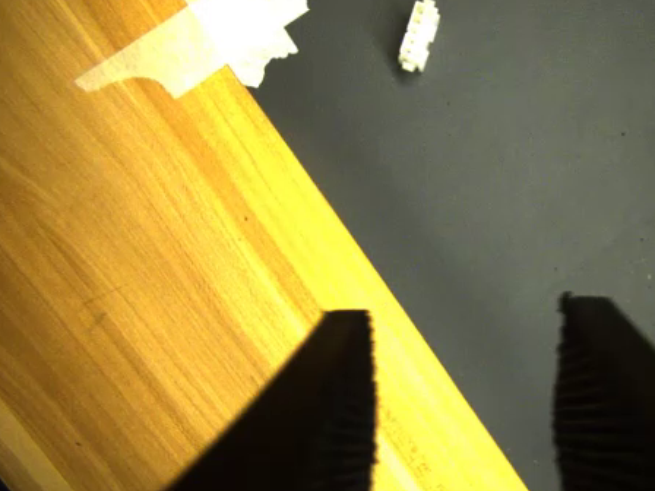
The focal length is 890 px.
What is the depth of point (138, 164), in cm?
37.0
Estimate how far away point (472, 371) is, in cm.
39.2
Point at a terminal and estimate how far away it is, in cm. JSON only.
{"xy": [418, 34], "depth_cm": 35.6}
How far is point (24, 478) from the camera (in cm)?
37.6
